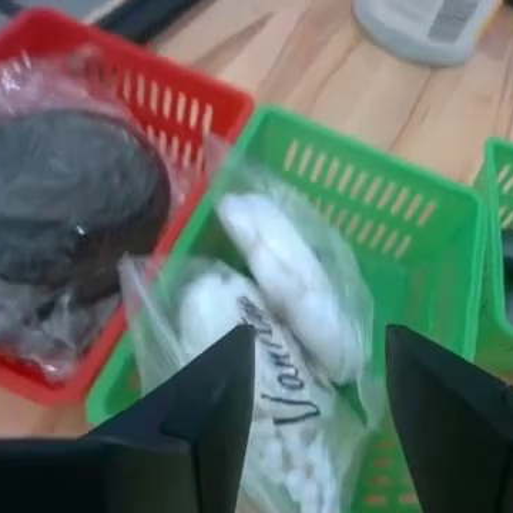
Input: With pixel x increasing to the right, is the image centre's x minus the green basket seen at (x=368, y=157)'s x-coordinate positive or negative?
Output: Negative.
Input: Turning the picture 90 degrees clockwise into portrait, which half would hold the green basket seen at (x=368, y=157), the top or bottom?
Output: Bottom.
Input: To close the horizontal gap between the bagged black disc seen at (x=40, y=185) and the gripper by moving only the bagged black disc seen at (x=40, y=185), should it be shifted left or right?
Output: Right.
Input: Would moving the gripper left in the camera's view bring it closer to the bagged black disc seen at (x=40, y=185)?
Output: Yes.
